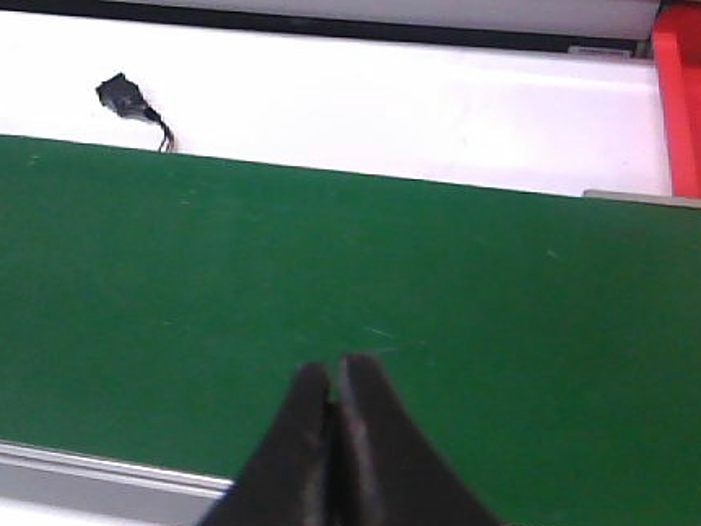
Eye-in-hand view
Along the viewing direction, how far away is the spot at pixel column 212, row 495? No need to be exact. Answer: Looks like 0.30 m.
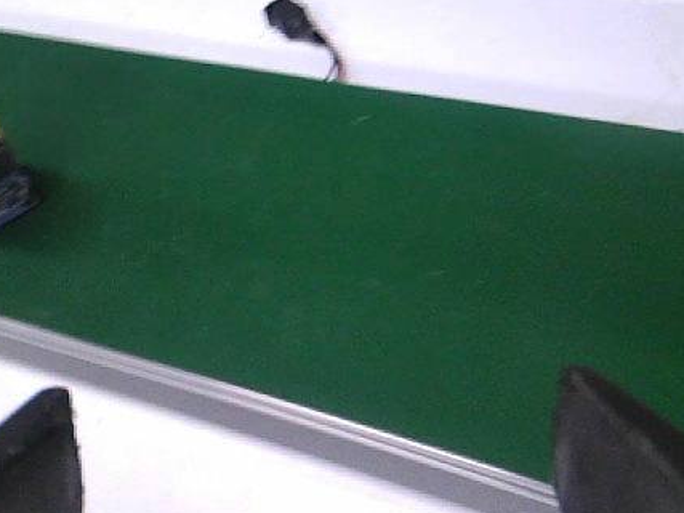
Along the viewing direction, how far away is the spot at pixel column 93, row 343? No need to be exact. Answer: Looks like 0.30 m.
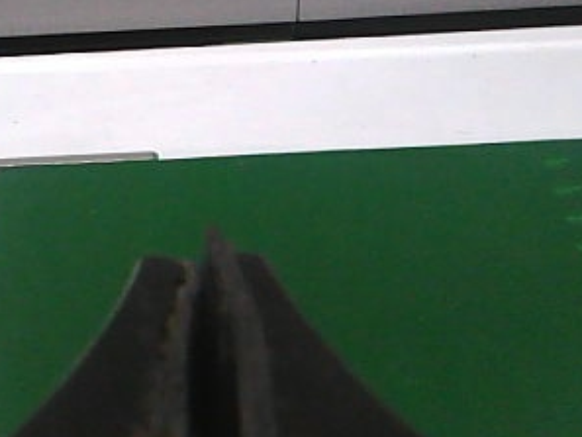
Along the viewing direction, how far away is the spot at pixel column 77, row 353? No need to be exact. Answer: Looks like 0.36 m.
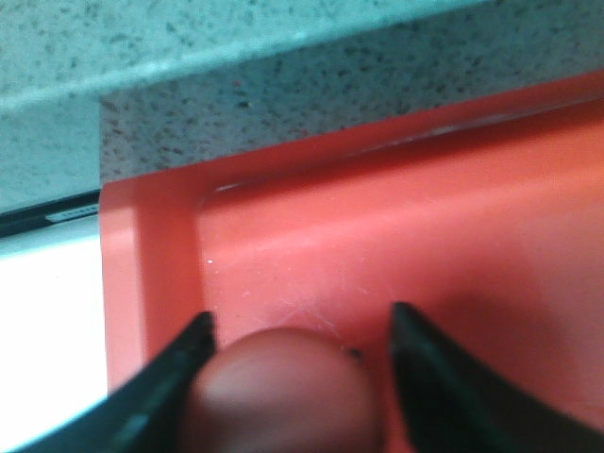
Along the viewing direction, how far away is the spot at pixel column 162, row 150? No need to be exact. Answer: Looks like 0.12 m.
